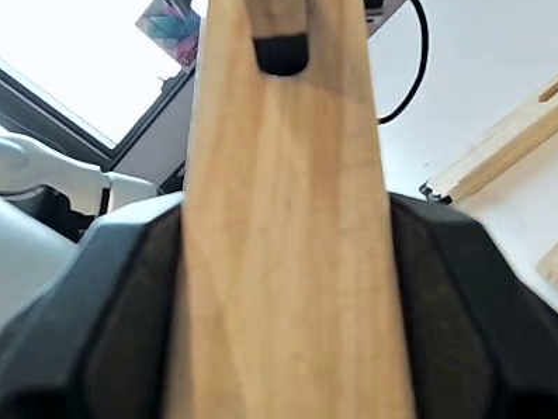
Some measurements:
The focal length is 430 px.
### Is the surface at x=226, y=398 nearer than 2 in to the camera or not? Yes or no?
no

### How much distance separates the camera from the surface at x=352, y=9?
approx. 4.2 in

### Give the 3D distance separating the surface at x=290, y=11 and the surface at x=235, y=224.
approx. 1.8 in

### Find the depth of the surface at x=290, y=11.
approx. 3.4 in

